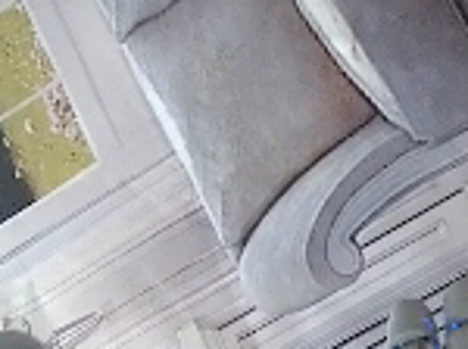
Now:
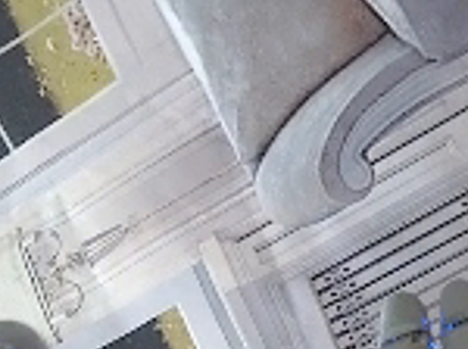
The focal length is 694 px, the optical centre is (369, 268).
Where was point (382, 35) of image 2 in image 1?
[371, 118]
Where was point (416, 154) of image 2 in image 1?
[407, 238]
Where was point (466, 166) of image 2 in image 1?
[459, 251]
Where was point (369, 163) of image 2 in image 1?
[358, 247]
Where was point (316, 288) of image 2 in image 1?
out of view
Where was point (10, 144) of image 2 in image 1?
out of view
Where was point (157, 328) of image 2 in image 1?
out of view
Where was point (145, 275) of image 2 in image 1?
out of view
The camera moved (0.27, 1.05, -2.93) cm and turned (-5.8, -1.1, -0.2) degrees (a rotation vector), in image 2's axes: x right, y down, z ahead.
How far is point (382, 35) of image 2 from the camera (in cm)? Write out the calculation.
Match in image 1: (371, 118)
Lens distortion: small, but non-square pixels can throw off triangulation
Depth ≈ 61.2 cm
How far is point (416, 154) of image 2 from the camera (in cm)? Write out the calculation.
Match in image 1: (407, 238)
Lens distortion: small, but non-square pixels can throw off triangulation
Depth ≈ 61.9 cm
